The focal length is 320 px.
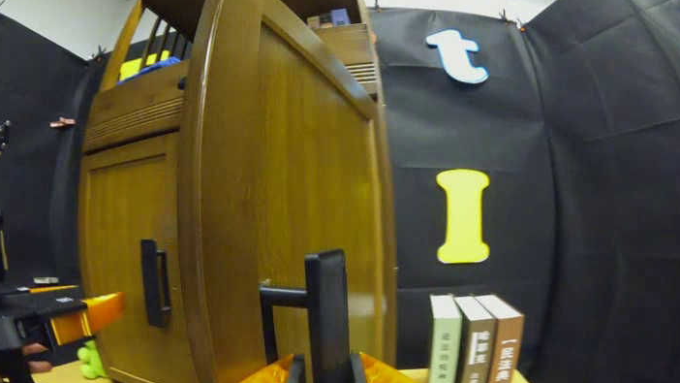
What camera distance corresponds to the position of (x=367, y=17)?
0.433 metres

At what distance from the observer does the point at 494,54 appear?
0.991 metres

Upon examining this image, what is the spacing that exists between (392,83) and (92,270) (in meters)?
1.053

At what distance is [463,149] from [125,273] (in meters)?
0.981

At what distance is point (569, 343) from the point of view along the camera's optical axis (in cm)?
68.7

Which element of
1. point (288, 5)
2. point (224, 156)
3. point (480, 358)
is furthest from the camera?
point (288, 5)

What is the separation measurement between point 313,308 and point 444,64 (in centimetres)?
112.2

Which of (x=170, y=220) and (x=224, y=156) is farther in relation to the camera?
(x=170, y=220)

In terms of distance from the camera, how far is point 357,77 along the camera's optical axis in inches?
15.52

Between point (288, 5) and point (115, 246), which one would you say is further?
point (288, 5)

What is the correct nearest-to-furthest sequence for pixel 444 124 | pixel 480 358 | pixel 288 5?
pixel 480 358
pixel 288 5
pixel 444 124

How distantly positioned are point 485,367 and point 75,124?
1639 millimetres

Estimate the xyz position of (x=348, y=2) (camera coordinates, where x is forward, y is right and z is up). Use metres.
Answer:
(0.767, 0.034, 0.640)

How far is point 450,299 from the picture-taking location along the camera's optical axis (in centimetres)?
54.1

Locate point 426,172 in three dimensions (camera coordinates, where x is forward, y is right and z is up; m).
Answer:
(0.953, 0.274, 0.072)

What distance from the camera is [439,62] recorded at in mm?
1009

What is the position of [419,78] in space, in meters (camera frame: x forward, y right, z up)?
(1.004, 0.283, 0.455)

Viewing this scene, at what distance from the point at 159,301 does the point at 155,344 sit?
0.125 metres

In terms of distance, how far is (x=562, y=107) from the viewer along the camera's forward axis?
2.756 ft

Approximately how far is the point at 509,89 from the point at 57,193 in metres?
1.838

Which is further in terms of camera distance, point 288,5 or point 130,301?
point 288,5

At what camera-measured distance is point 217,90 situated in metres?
0.141

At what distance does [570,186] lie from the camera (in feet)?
2.676
